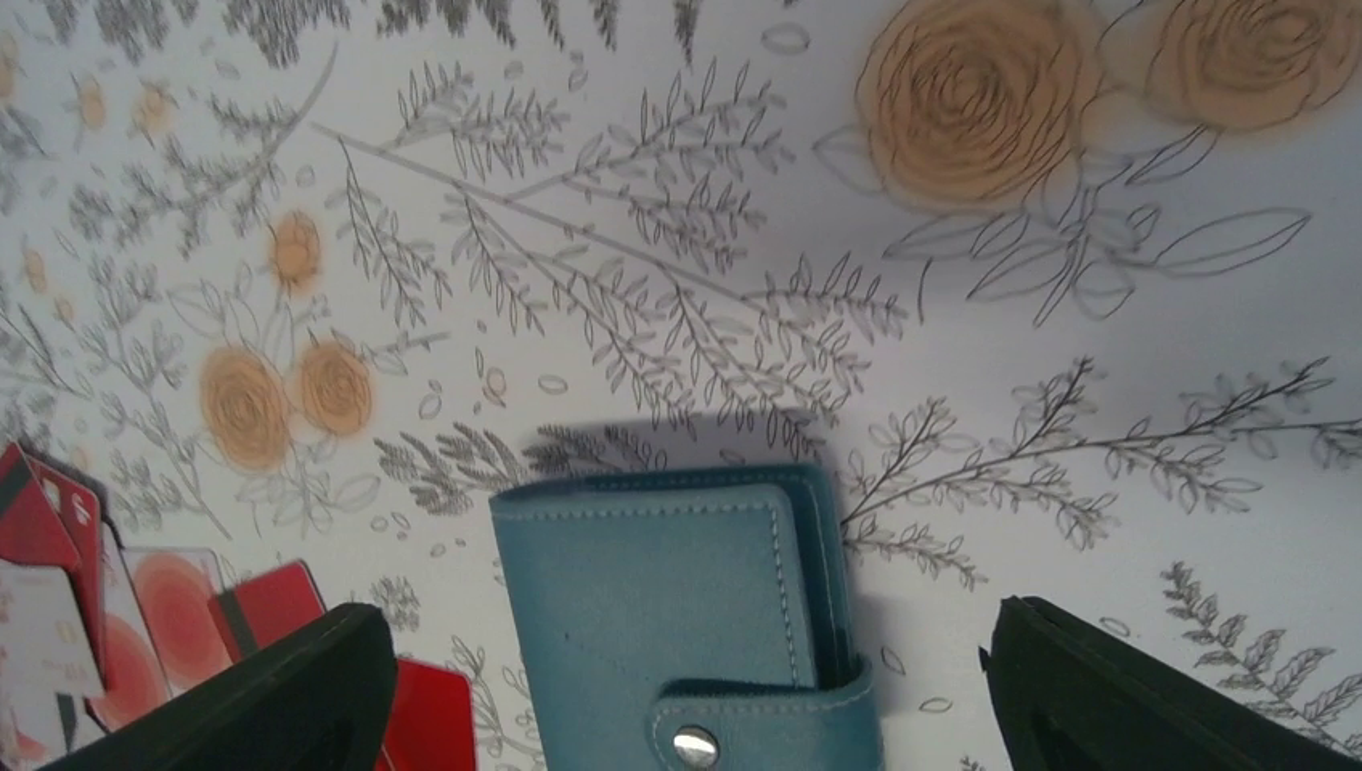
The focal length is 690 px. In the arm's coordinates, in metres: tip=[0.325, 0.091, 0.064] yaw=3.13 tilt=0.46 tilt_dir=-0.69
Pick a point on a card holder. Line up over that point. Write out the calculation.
Card holder: at (697, 670)
Going straight down, the gripper lands at: (773, 541)
Error right in the image ≈ -0.016 m
Error up in the image ≈ -0.030 m
Image right, in the arm's axes = (cos(yaw), sin(yaw)) = (cos(3.13), sin(3.13)) = (-1.000, 0.012)
Image up, in the arm's axes = (-sin(yaw), cos(yaw)) = (-0.012, -1.000)
Move = error right × image right + error up × image up = -0.016 × (-1.000, 0.012) + (-0.030) × (-0.012, -1.000) = (0.016, 0.030) m
Target = tip + move = (0.325, 0.091) + (0.016, 0.030) = (0.341, 0.121) m
Distance to move = √(0.016² + 0.030²) = 0.034 m
Lined up before moving (within 0.02 m)? 0.034 ≥ 0.02, so no
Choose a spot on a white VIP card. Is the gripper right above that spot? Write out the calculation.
White VIP card: at (44, 643)
Going straight down, the gripper lands at: (773, 541)
Error right in the image ≈ -0.303 m
Error up in the image ≈ -0.090 m
Image right, in the arm's axes = (cos(yaw), sin(yaw)) = (cos(3.13), sin(3.13)) = (-1.000, 0.012)
Image up, in the arm's axes = (-sin(yaw), cos(yaw)) = (-0.012, -1.000)
Move = error right × image right + error up × image up = -0.303 × (-1.000, 0.012) + (-0.090) × (-0.012, -1.000) = (0.304, 0.086) m
Target = tip + move = (0.325, 0.091) + (0.304, 0.086) = (0.629, 0.177) m
Distance to move = √(0.304² + 0.086²) = 0.316 m
Lined up (within 0.02 m)? 0.316 ≥ 0.02, so no
